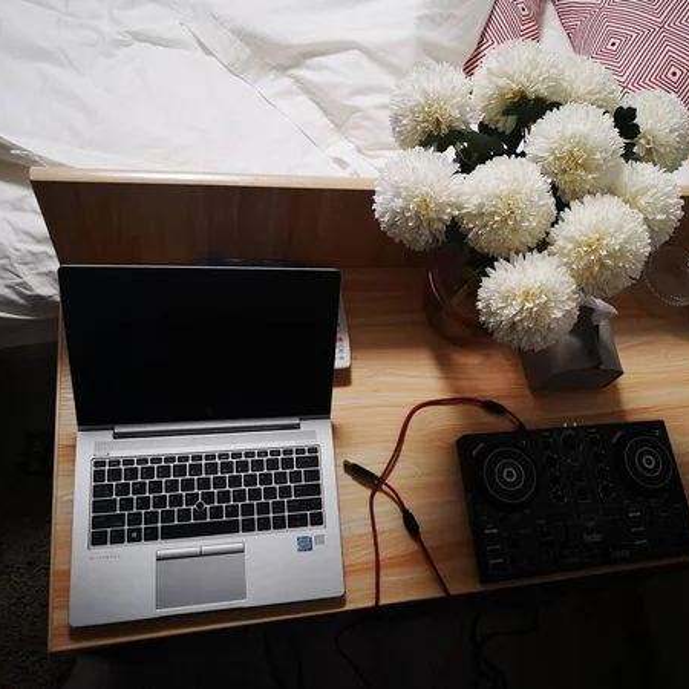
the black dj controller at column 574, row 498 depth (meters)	1.25
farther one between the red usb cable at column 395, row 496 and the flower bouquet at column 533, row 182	red usb cable
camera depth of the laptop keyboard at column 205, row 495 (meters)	1.15
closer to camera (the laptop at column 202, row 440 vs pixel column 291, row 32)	laptop at column 202, row 440
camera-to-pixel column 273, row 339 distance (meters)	1.15
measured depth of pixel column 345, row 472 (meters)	1.22
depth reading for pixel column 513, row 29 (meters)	1.61
